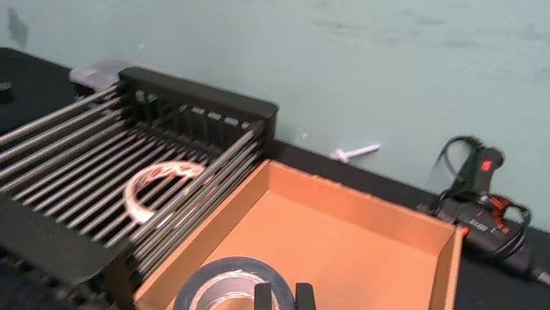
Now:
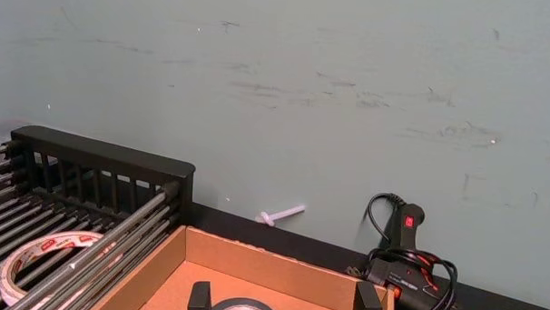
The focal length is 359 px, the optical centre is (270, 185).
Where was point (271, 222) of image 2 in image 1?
[346, 159]
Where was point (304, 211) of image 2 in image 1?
[378, 149]
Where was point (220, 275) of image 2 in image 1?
[297, 205]
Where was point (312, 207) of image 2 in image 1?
[387, 146]
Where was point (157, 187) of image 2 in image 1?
[245, 125]
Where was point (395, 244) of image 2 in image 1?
[468, 186]
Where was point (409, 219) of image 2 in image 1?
[487, 163]
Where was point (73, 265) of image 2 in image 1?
[185, 191]
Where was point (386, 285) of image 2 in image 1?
[455, 223]
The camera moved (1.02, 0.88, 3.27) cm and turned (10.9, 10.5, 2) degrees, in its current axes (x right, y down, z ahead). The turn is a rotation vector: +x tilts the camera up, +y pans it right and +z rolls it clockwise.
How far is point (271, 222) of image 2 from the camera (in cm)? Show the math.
Match in image 1: (346, 159)
Lens distortion: small
Without the rotation = (346, 159) rotated by (-10.9, -10.5, -2) degrees = (279, 226)
Disparity in x = 279 − 271 = 8 px, too small to triangulate
Depth ≈ 43.4 cm
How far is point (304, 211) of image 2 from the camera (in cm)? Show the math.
Match in image 1: (378, 149)
Lens distortion: small
Without the rotation = (378, 149) rotated by (-10.9, -10.5, -2) degrees = (309, 215)
Disparity in x = 309 − 304 = 5 px, too small to triangulate
Depth ≈ 42.4 cm
